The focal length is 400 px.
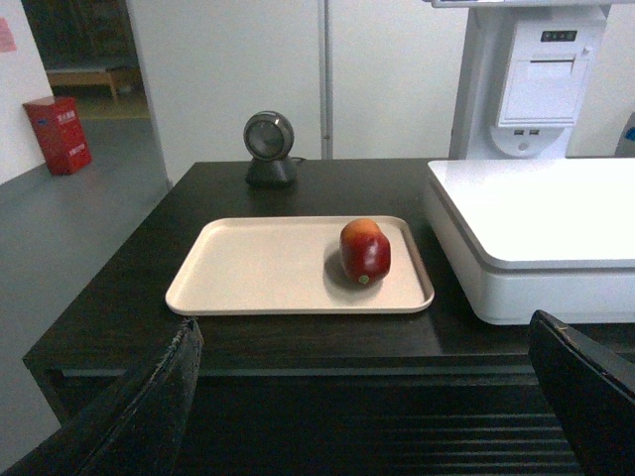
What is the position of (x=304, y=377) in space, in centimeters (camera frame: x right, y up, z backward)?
(-2.2, -12.5, -37.9)

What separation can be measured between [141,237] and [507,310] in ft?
1.660

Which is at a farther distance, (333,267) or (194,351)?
(333,267)

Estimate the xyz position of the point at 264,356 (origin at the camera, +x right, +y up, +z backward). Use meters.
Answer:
(-0.061, -0.107, -0.386)

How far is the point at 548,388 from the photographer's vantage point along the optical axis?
0.092m

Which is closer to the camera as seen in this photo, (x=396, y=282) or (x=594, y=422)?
(x=594, y=422)

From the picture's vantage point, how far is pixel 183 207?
26.89 inches

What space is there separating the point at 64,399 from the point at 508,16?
0.731m

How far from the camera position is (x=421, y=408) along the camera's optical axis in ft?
1.286

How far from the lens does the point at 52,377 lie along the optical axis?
1.308ft

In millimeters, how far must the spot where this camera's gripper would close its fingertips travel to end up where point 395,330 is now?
321

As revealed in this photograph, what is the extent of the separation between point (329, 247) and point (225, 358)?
224mm

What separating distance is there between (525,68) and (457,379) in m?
0.461

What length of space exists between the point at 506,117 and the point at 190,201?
0.539 metres

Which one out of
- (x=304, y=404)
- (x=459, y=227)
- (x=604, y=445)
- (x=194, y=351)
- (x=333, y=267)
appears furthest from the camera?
(x=333, y=267)

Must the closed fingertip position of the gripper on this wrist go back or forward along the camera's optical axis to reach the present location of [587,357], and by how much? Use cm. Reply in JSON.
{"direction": "back", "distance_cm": 2.2}

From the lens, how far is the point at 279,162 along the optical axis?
752mm

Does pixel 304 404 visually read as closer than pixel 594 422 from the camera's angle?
No

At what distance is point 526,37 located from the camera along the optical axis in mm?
552

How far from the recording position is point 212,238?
0.583 meters

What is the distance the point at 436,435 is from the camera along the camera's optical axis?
0.410m

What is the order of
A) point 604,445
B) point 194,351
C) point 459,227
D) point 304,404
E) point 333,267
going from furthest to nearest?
1. point 333,267
2. point 459,227
3. point 304,404
4. point 194,351
5. point 604,445

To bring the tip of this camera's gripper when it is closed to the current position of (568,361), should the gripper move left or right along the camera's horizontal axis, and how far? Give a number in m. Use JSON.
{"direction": "right", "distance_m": 0.042}

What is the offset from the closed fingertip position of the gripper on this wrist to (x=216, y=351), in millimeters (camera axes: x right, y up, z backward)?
(-117, -81, -291)

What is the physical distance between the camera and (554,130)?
2.094ft

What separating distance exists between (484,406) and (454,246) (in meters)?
0.173

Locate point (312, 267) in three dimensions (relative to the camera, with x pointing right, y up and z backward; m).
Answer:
(-0.019, -0.026, -0.510)
